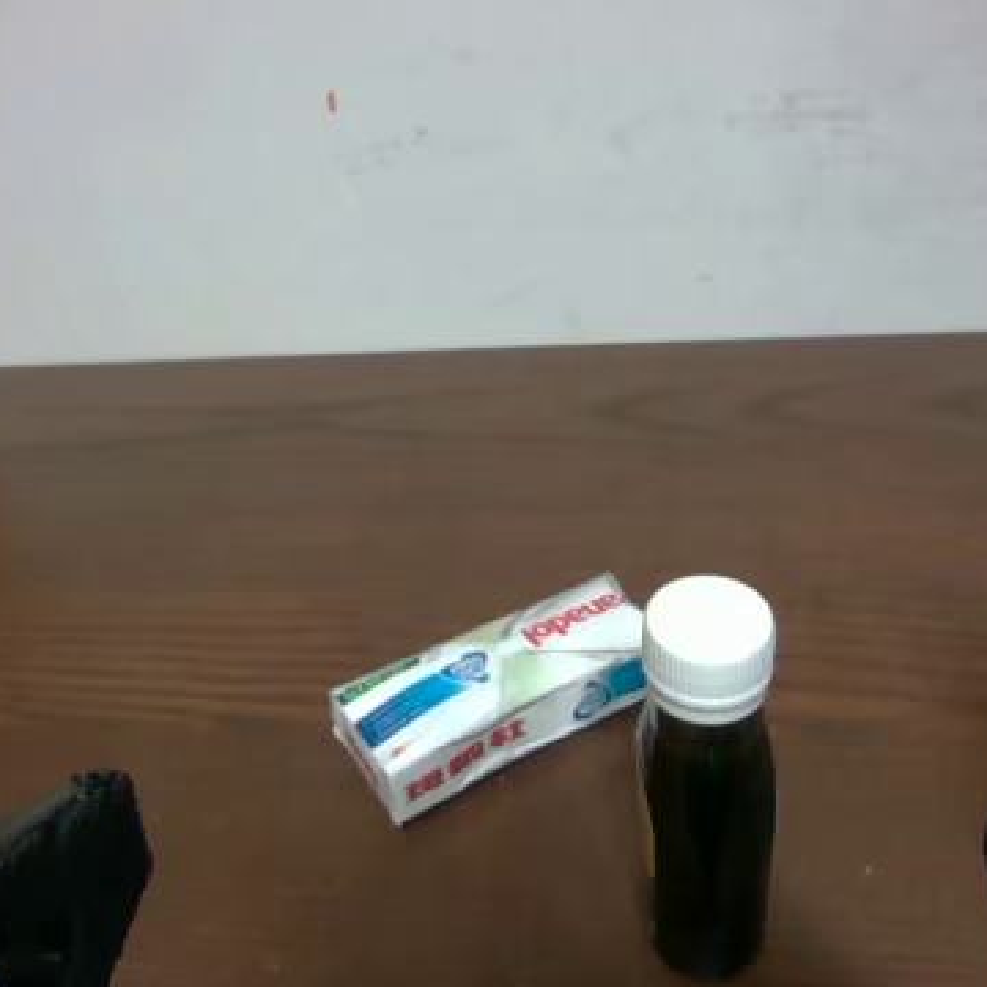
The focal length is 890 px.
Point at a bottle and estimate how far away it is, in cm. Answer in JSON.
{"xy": [705, 763], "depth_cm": 20.0}
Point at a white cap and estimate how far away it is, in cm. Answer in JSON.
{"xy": [711, 620], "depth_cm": 19.7}
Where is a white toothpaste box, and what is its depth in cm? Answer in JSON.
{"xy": [456, 711], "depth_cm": 28.8}
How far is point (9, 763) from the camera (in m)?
0.328
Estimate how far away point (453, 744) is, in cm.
28.3
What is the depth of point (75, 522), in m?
0.476
